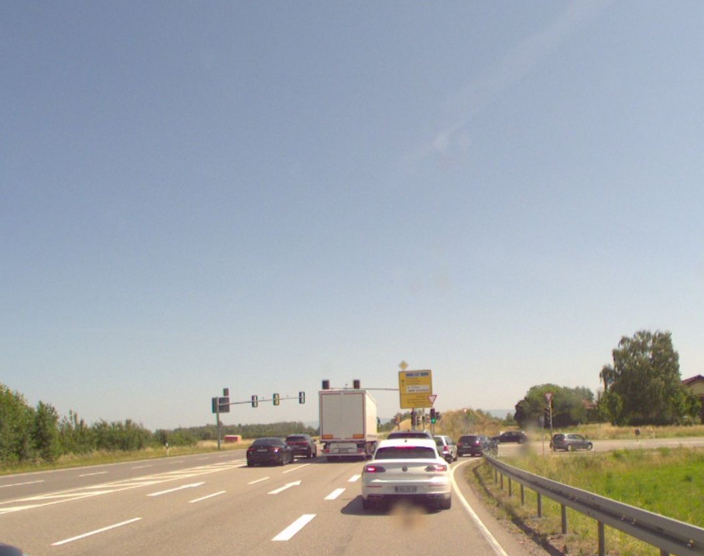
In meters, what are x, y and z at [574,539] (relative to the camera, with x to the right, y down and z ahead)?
(3.20, 3.62, 8.57)

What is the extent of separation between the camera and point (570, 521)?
33.1 ft

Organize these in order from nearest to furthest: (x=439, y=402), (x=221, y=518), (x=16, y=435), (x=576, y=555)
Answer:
(x=576, y=555), (x=221, y=518), (x=16, y=435), (x=439, y=402)

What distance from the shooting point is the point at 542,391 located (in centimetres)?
4542

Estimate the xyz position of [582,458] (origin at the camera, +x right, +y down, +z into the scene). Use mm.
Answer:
(14775, 11028, 39178)

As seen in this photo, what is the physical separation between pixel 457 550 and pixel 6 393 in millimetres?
37099

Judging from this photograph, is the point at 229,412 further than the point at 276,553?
Yes

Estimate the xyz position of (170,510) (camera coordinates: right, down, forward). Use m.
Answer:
(-3.88, 4.80, 13.34)

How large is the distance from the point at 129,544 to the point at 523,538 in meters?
5.74

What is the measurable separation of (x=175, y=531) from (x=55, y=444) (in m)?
33.7

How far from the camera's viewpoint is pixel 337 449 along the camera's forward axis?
34.5 metres

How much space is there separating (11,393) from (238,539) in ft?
111

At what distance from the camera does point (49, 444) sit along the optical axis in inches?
1517

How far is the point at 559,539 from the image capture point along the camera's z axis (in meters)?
8.60

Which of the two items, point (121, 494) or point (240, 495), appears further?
point (121, 494)

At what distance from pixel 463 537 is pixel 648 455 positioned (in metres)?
41.2

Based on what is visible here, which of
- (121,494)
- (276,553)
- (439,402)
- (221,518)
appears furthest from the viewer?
(439,402)

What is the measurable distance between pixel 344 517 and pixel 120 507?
586cm

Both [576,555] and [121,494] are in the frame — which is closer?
[576,555]

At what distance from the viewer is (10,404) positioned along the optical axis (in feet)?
121

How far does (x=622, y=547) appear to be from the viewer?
23.4 ft

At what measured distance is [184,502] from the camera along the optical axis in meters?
14.8

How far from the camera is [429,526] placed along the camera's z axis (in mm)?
9914
